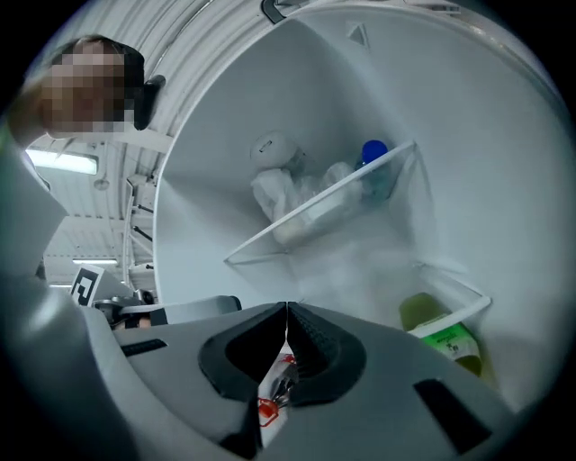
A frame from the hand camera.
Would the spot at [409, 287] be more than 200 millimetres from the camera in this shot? Yes
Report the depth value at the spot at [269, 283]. 38.6 centimetres
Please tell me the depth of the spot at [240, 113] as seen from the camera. 20.8 centimetres
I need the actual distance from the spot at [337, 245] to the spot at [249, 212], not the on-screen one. 32.0 centimetres
